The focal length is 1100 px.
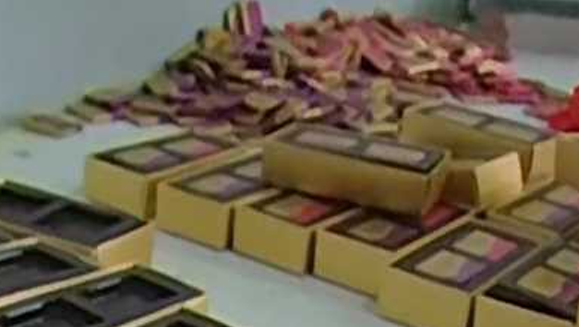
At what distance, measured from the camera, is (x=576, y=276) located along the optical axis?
2.015 ft

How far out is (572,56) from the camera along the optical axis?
1463mm

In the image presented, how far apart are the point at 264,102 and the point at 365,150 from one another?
0.28 meters

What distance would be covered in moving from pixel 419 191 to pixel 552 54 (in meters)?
0.85

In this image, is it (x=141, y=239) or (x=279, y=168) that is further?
(x=279, y=168)

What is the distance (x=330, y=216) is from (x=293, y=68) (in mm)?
389

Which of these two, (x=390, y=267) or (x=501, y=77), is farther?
(x=501, y=77)

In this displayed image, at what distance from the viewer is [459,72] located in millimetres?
1178

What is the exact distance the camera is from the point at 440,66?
117.9 centimetres

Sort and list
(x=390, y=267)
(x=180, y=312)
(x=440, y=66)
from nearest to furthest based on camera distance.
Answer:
1. (x=180, y=312)
2. (x=390, y=267)
3. (x=440, y=66)

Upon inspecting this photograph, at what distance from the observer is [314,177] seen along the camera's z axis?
719 mm

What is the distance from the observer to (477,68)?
123.3 centimetres

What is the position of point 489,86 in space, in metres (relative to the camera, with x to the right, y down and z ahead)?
(0.218, -0.084, 1.187)

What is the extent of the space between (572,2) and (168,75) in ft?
2.29

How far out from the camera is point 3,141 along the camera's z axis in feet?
2.79

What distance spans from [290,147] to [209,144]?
0.398ft

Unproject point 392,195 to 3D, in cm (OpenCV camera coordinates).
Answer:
(6.5, 2.0, 69.2)

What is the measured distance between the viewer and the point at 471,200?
0.73 m

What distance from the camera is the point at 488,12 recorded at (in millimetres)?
1487

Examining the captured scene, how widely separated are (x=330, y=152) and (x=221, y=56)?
0.37m

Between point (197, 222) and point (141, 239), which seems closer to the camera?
point (141, 239)

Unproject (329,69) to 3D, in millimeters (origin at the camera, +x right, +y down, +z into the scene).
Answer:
(40, -93, 1093)

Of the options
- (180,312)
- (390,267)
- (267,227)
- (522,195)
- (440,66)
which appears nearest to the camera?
(180,312)
